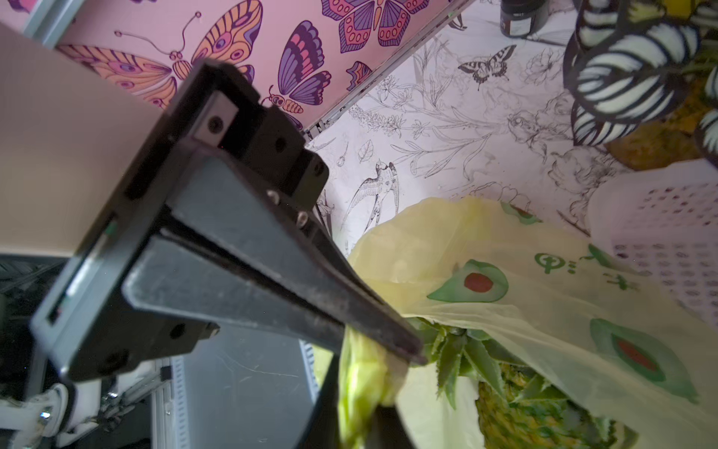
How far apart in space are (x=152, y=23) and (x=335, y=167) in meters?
0.365

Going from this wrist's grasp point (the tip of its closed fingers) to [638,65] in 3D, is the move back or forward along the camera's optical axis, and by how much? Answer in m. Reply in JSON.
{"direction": "forward", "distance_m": 0.055}

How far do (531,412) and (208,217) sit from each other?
0.280m

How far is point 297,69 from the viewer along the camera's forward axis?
0.543m

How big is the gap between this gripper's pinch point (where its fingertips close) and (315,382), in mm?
418

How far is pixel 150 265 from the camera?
7.0cm

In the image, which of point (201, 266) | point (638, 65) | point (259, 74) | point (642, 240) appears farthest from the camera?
point (259, 74)

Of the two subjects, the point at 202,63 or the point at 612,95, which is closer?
the point at 202,63

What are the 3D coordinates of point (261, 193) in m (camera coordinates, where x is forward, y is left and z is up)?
(0.077, 0.028, 0.008)

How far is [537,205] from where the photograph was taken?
14.07 inches

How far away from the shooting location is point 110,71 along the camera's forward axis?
0.425m

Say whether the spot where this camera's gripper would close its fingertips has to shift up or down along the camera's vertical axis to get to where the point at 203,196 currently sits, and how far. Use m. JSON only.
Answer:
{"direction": "up", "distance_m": 0.057}

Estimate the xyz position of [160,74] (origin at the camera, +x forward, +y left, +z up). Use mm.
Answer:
(455, 347, 245)

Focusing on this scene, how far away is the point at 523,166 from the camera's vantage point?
37.8 cm

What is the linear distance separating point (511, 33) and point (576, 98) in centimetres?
36.0

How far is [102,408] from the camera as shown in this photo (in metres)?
0.685

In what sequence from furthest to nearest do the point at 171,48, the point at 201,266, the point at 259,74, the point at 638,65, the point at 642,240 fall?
the point at 259,74
the point at 171,48
the point at 642,240
the point at 638,65
the point at 201,266

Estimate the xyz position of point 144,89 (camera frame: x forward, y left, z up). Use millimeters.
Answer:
(465, 383, 224)

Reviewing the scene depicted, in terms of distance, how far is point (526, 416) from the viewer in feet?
0.703

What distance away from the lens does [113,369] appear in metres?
0.078

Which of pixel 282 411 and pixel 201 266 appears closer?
pixel 201 266

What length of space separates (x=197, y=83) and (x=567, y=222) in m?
0.425

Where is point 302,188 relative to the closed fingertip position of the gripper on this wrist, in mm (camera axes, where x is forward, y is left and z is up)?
(34, 26, 66)

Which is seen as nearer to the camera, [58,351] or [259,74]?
[58,351]

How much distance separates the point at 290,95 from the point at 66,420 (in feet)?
3.146

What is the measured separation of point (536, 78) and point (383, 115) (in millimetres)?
257

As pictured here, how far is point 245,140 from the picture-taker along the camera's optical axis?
0.363 ft
